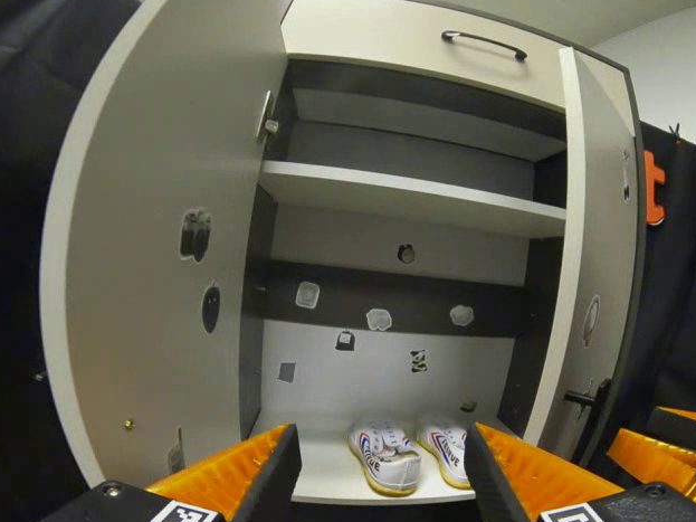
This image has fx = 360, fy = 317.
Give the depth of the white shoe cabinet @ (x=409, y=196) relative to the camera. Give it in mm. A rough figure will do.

424 mm

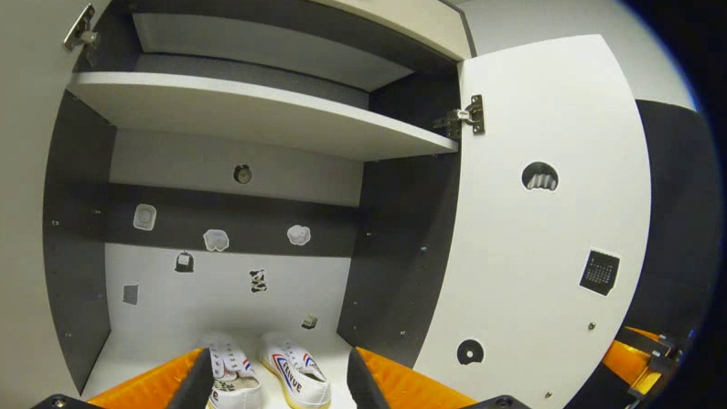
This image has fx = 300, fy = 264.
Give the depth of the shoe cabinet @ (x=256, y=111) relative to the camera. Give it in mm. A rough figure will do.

308 mm

